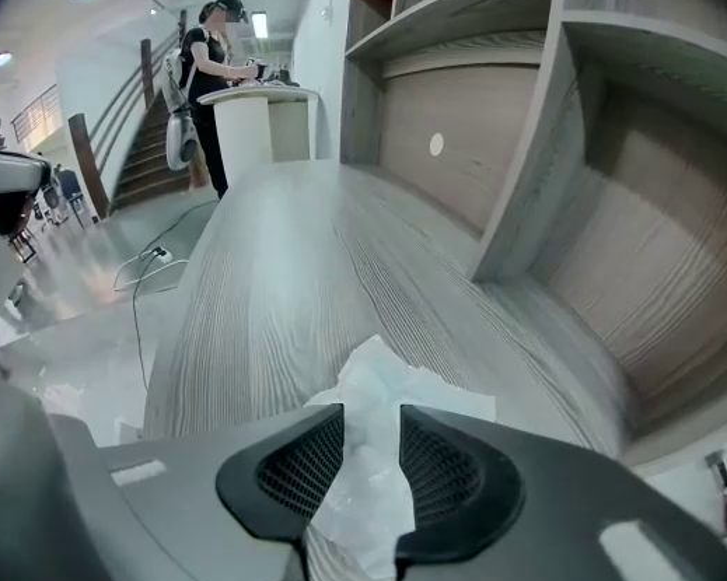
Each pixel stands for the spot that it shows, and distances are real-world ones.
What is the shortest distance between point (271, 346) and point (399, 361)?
3.82 inches

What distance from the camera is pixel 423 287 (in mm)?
214

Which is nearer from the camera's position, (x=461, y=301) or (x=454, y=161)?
(x=461, y=301)

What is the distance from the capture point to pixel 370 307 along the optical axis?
18.7 centimetres

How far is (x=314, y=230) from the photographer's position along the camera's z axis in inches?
11.28

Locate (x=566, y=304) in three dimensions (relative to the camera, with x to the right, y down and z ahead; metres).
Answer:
(0.266, 0.015, 0.210)

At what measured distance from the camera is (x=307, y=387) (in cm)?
13.0

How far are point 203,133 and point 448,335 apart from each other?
170.3cm

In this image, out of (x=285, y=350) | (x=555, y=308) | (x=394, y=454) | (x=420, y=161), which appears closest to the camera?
(x=394, y=454)

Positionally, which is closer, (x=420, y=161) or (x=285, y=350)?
(x=285, y=350)

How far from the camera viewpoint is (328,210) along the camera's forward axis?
1.118 ft

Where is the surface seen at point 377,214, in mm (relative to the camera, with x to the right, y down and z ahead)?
(23, -127, 342)

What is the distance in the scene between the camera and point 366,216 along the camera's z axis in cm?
33.4

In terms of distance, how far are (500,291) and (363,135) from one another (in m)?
0.64

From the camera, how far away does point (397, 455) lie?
0.11 metres

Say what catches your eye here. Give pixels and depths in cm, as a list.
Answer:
- tissue (370, 420): 11.9 cm

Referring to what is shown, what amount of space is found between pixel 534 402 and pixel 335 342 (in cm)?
16.6

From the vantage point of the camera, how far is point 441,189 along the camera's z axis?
1.356 feet
